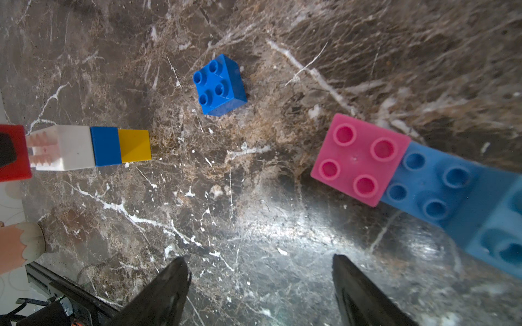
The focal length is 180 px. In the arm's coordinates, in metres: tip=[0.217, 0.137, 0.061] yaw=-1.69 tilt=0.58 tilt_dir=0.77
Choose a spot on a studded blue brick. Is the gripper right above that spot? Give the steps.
Studded blue brick: at (221, 95)
Where the gripper would land: (292, 224)
Gap right in the image ≈ -0.046 m
Gap up in the image ≈ 0.089 m
Image right, in the arm's axes = (cos(yaw), sin(yaw)) = (cos(-1.69), sin(-1.69)) = (-0.119, -0.993)
Image up, in the arm's axes = (-sin(yaw), cos(yaw)) = (0.993, -0.119)
Move = gap right · image right + gap up · image up = -0.046 · (-0.119, -0.993) + 0.089 · (0.993, -0.119) = (0.094, 0.035) m
Target = tip + move = (0.217, 0.137) + (0.094, 0.035) = (0.311, 0.172) m
Distance to move = √(0.094² + 0.035²) = 0.100 m
Lined up (within 0.02 m)? 0.100 ≥ 0.02, so no
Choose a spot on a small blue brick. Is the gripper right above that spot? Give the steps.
Small blue brick: at (104, 135)
Where the gripper would land: (292, 224)
Gap right in the image ≈ -0.159 m
Gap up in the image ≈ 0.064 m
Image right, in the arm's axes = (cos(yaw), sin(yaw)) = (cos(-1.69), sin(-1.69)) = (-0.119, -0.993)
Image up, in the arm's axes = (-sin(yaw), cos(yaw)) = (0.993, -0.119)
Move = gap right · image right + gap up · image up = -0.159 · (-0.119, -0.993) + 0.064 · (0.993, -0.119) = (0.082, 0.150) m
Target = tip + move = (0.217, 0.137) + (0.082, 0.150) = (0.299, 0.287) m
Distance to move = √(0.082² + 0.150²) = 0.171 m
Lined up (within 0.02 m)? 0.171 ≥ 0.02, so no
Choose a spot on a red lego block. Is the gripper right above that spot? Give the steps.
Red lego block: at (361, 153)
Where the gripper would land: (292, 224)
Gap right in the image ≈ 0.043 m
Gap up in the image ≈ 0.055 m
Image right, in the arm's axes = (cos(yaw), sin(yaw)) = (cos(-1.69), sin(-1.69)) = (-0.119, -0.993)
Image up, in the arm's axes = (-sin(yaw), cos(yaw)) = (0.993, -0.119)
Move = gap right · image right + gap up · image up = 0.043 · (-0.119, -0.993) + 0.055 · (0.993, -0.119) = (0.049, -0.049) m
Target = tip + move = (0.217, 0.137) + (0.049, -0.049) = (0.266, 0.088) m
Distance to move = √(0.049² + (-0.049)²) = 0.069 m
Lined up (within 0.02 m)? 0.069 ≥ 0.02, so no
